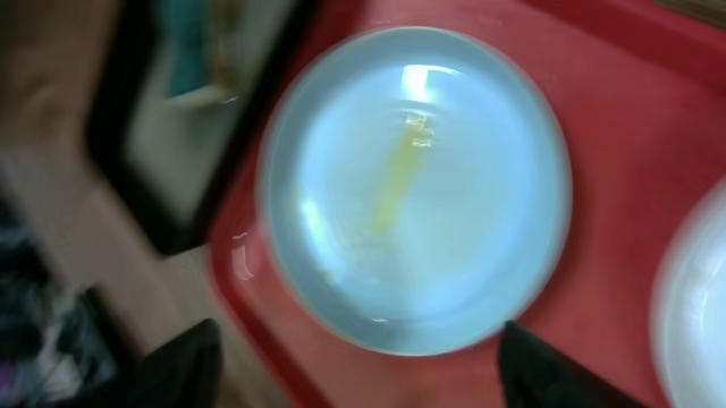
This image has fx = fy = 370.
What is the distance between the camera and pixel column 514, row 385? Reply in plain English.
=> Roughly 85 millimetres from the viewpoint.
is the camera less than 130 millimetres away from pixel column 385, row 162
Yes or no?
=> No.
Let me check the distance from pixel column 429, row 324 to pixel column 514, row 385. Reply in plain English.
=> Close to 137 millimetres.
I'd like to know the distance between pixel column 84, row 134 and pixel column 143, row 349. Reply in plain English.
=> Somewhere around 224 millimetres.
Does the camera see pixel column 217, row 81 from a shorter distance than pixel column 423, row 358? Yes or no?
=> No.
